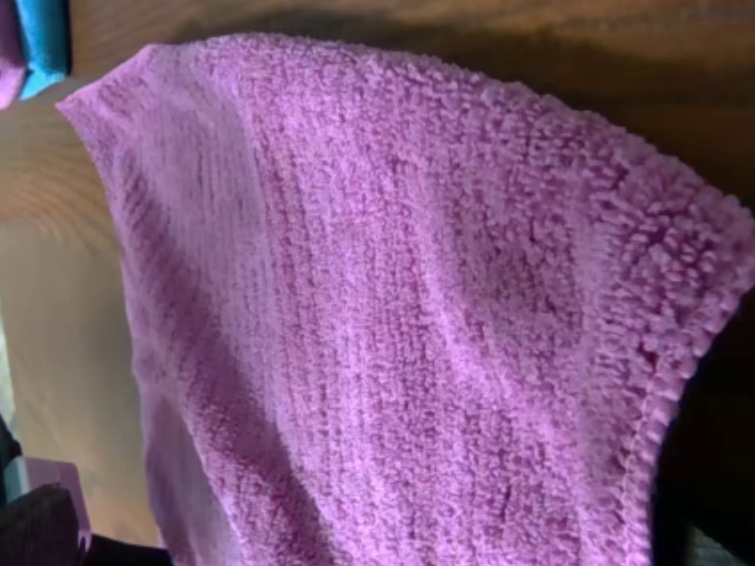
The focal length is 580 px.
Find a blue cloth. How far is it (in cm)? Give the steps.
Location: (43, 22)
Edges: (23, 47), (68, 46)
Apparent span = sqrt((68 - 23)^2 + (47 - 46)^2) = 45 px
Physical span ≈ 2.6 cm
Depth = focal length * physical span / apparent span = 580 * 2.6 / 45 = 33.5 cm
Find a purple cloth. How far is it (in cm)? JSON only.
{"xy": [440, 278], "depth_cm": 11.8}
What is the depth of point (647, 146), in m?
0.09
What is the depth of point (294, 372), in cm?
17.6
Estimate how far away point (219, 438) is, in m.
0.20
